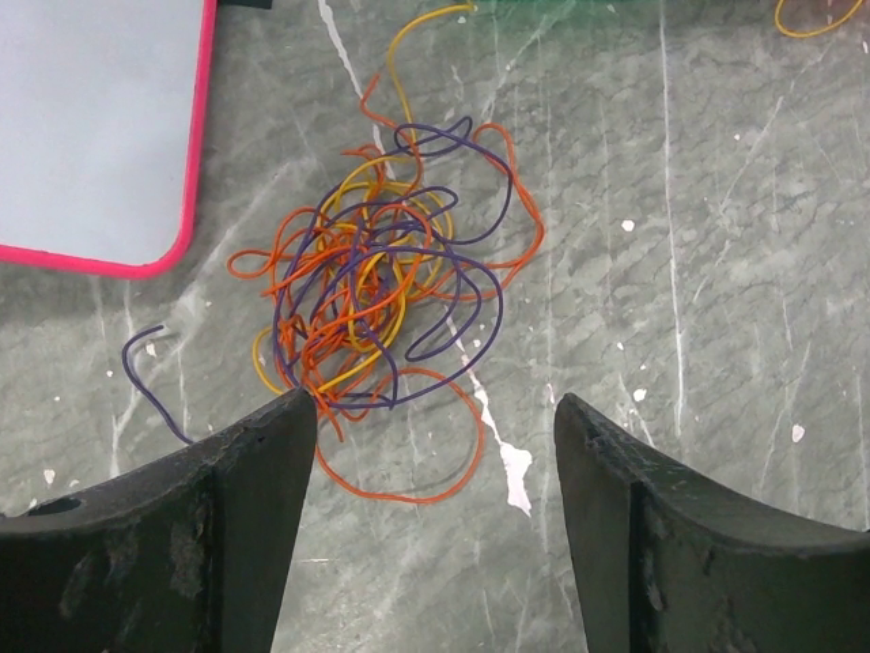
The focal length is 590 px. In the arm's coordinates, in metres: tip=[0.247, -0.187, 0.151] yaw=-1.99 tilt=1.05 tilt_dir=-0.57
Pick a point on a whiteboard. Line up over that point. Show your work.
Whiteboard: at (45, 91)
Going straight down, the gripper lands at: (377, 405)
Error right in the image ≈ -0.131 m
Error up in the image ≈ 0.111 m
Image right, in the arm's axes = (cos(yaw), sin(yaw)) = (cos(-1.99), sin(-1.99)) = (-0.407, -0.913)
Image up, in the arm's axes = (-sin(yaw), cos(yaw)) = (0.913, -0.407)
Move = error right * image right + error up * image up = -0.131 * (-0.407, -0.913) + 0.111 * (0.913, -0.407) = (0.155, 0.074) m
Target = tip + move = (0.247, -0.187) + (0.155, 0.074) = (0.402, -0.113) m
Length of the move = sqrt(0.155^2 + 0.074^2) = 0.172 m
Lined up before the move (within 0.02 m)? 0.172 >= 0.02, so no
